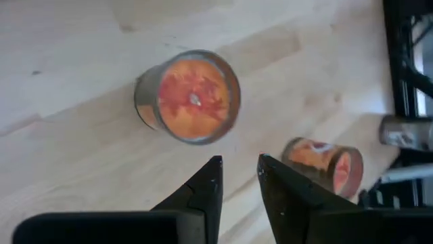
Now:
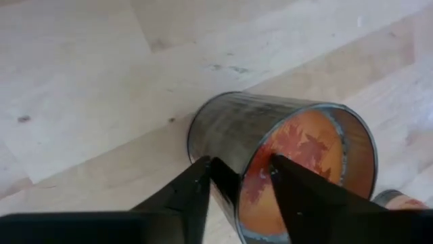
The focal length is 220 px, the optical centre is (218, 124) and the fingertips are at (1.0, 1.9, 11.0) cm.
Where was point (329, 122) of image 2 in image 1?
[215, 69]
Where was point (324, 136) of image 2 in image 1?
[214, 78]
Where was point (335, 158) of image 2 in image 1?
[224, 91]
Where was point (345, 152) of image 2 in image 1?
[228, 88]
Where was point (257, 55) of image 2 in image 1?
[194, 38]
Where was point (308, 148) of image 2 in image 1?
[206, 85]
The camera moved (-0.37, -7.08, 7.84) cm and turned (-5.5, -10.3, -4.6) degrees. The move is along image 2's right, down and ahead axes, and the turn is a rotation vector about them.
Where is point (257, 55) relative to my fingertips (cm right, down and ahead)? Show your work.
Same point in image 1: (194, 38)
Lens distortion: small
With the camera's turn undone = (194, 38) rotated by (5.5, 10.3, 4.6) degrees = (242, 13)
Parallax in y = 13 - 55 = -42 px
Pixels from centre = 13 - 124 = -111 px
Depth = (focal length · move down - pixels from centre · move ahead) / parallax = (220 · (-7.08) - (-111) · 7.84) / (-42) = (-1557.6 - (-870.24)) / (-42) = -687.36 / (-42) = 16.4 cm
Right of the camera = (x - centre x) · depth / focal length = (257 - 218) · 16.4 / 220 = 2.9 cm
Down from the camera = (y - centre y) · depth / focal length = (55 - 124) · 16.4 / 220 = -5.1 cm
Offset = (right, down, depth) - fingertips = (2.9, -5.1, 16.4) - (1.0, 1.9, 11.0) = (1.9, -7.0, 5.4) cm
Between the fingers? no
